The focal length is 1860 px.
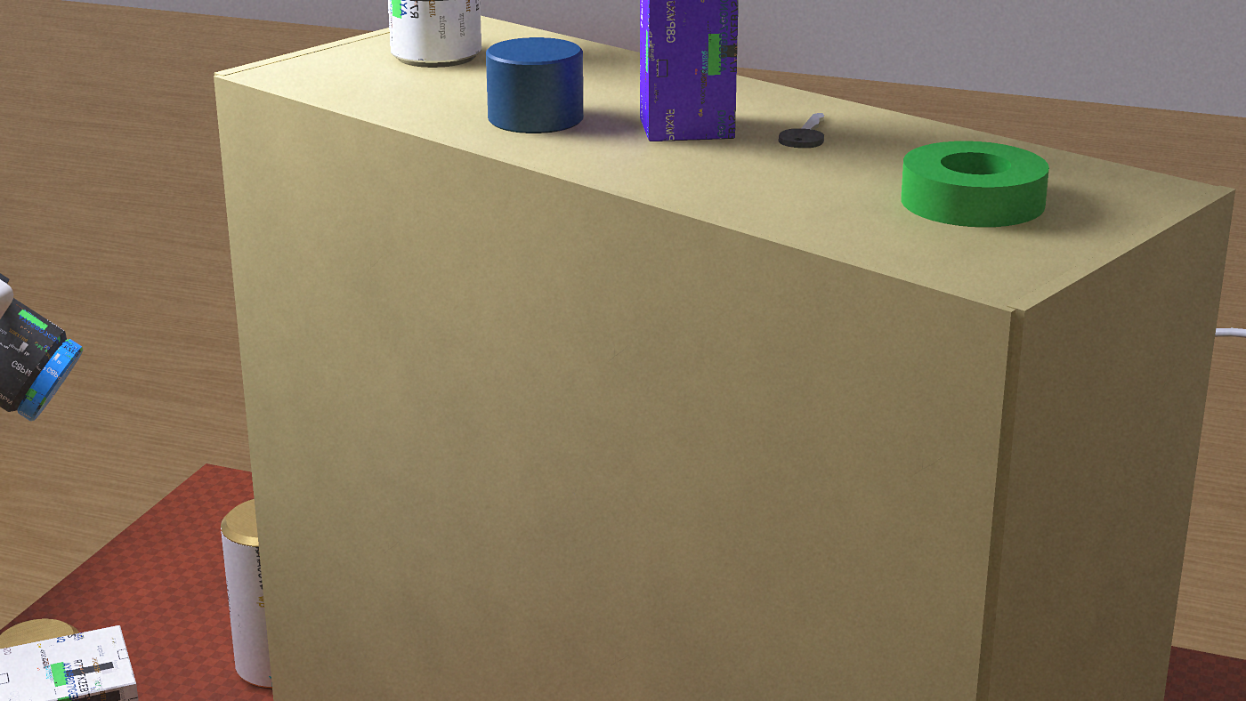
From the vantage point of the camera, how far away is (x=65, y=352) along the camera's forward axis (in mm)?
1466

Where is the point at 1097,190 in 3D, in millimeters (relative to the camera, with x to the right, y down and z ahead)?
(224, -75, 878)

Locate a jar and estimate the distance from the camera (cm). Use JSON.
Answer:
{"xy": [32, 360], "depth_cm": 144.8}

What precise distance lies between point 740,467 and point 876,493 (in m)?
0.077

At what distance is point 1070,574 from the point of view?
2.805 feet

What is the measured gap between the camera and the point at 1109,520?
34.36 inches

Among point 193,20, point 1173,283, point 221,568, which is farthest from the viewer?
point 193,20

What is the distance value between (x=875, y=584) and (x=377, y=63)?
44.4cm

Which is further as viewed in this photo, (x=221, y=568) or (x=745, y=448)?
(x=221, y=568)

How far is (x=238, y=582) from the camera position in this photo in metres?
1.269

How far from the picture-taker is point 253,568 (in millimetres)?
1258

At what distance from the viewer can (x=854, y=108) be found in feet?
3.279

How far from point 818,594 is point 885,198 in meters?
0.187

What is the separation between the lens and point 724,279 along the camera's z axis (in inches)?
33.28

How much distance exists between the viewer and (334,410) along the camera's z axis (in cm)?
108.3

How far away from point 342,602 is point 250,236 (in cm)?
23.3

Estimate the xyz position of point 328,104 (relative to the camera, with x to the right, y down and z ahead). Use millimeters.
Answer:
(-159, -133, 1008)

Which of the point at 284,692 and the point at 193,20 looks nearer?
the point at 284,692
